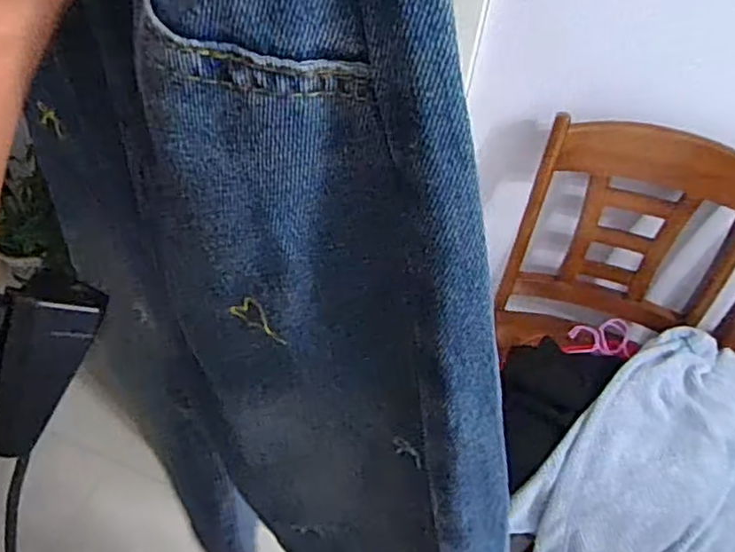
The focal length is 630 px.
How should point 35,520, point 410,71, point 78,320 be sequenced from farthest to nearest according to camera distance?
point 35,520, point 78,320, point 410,71

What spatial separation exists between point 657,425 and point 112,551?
48.77 inches

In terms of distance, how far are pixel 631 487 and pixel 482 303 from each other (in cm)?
104.6

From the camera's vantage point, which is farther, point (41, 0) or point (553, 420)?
point (553, 420)

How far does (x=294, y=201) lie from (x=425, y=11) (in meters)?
0.066

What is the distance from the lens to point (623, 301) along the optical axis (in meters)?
1.347

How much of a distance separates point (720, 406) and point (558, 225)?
45.3 centimetres

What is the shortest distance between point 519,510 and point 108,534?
973 millimetres

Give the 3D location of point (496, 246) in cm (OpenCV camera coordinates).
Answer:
(30.3, -6.7, 151.8)

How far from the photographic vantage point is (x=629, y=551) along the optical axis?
109.8 centimetres

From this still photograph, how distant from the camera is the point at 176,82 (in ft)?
0.550

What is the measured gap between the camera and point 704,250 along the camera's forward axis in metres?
1.290

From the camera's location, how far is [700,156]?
1166 mm

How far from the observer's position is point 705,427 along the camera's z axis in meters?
1.110

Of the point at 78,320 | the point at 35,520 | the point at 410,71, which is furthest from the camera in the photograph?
the point at 35,520

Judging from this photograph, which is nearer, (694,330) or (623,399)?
(623,399)

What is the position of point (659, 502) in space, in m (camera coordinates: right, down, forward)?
(0.487, 0.381, 1.069)

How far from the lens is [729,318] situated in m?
1.315

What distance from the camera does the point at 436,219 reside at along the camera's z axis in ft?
0.565

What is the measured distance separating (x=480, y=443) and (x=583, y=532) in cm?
103.3

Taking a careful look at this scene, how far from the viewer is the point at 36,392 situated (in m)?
0.231

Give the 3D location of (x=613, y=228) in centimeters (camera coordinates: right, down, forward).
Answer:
(48.8, -9.2, 130.2)

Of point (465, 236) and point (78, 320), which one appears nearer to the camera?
point (465, 236)
